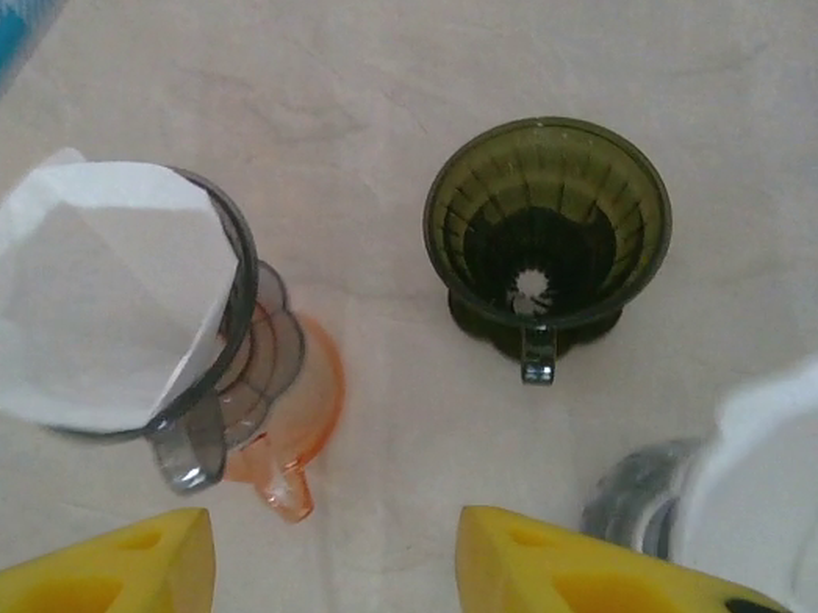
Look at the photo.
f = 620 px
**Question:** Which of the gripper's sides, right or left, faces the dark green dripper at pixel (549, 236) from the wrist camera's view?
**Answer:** right

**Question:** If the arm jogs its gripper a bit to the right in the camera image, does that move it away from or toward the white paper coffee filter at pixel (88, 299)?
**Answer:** away from

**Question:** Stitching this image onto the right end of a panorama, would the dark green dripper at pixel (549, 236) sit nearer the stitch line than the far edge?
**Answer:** no

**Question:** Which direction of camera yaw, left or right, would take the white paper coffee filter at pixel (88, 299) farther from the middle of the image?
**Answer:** right

